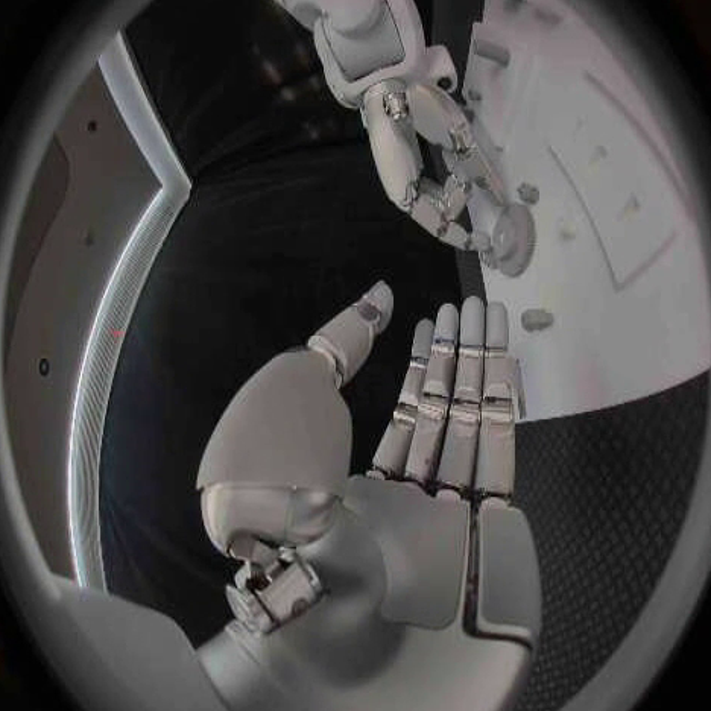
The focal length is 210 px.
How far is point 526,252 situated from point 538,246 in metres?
0.015

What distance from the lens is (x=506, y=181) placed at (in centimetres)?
14.2

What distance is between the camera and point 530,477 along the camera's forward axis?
12.2cm

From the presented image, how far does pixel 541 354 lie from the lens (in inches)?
4.78

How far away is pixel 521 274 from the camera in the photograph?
140 millimetres

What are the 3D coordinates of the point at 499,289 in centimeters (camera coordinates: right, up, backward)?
(14.4, 5.4, -17.7)

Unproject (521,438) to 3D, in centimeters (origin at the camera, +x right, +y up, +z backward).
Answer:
(14.5, -5.7, -14.1)

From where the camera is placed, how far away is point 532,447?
12.7 centimetres

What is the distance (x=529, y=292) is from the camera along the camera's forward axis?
0.133 meters

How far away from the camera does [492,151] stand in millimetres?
153

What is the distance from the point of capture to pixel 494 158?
6.07 inches

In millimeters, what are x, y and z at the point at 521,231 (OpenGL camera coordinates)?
(143, 87, -133)

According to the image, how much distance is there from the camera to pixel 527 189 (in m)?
0.107
